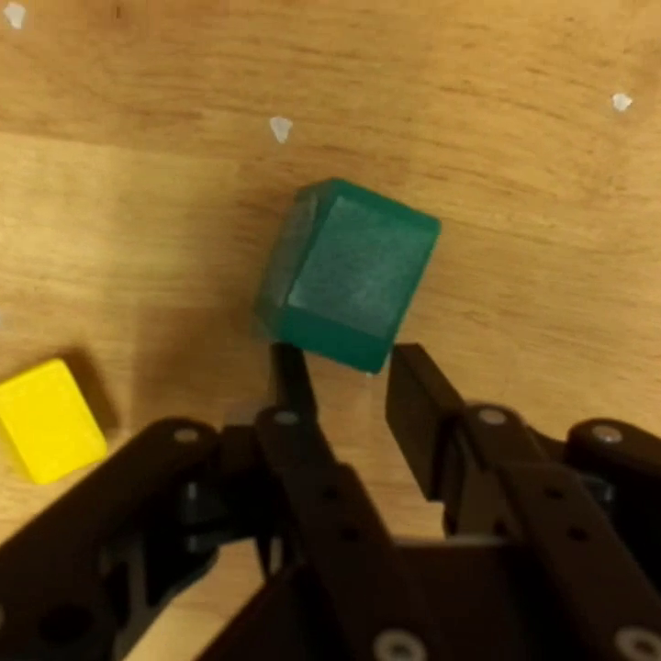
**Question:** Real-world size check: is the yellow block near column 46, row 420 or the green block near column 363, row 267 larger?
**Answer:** the green block

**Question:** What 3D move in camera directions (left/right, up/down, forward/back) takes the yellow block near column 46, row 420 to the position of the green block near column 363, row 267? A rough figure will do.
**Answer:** 8 centimetres to the right; 4 centimetres up; 2 centimetres back

